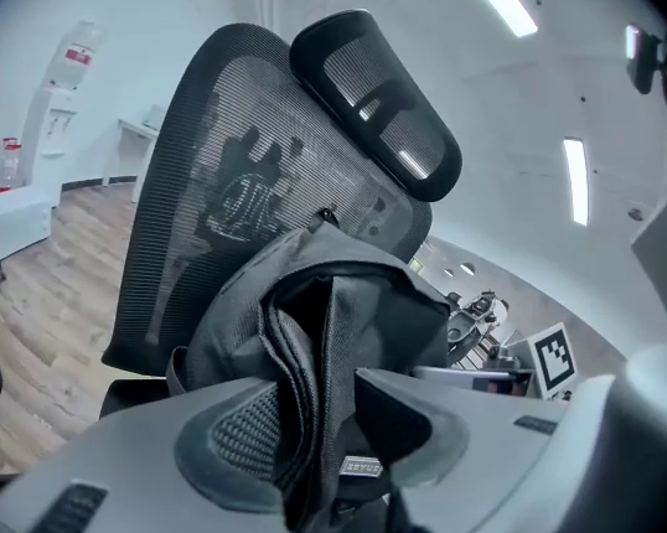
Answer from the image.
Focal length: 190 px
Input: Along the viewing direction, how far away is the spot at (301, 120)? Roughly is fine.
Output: around 0.22 m
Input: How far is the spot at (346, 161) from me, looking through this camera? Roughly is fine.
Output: around 0.28 m
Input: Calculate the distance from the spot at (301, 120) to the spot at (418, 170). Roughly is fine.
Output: around 0.23 m
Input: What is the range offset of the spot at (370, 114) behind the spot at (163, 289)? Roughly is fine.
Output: around 0.08 m
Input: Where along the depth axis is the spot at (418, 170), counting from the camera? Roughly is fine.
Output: around 0.33 m
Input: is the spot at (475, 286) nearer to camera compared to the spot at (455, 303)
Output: nope
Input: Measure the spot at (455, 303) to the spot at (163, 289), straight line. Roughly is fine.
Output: around 3.72 m
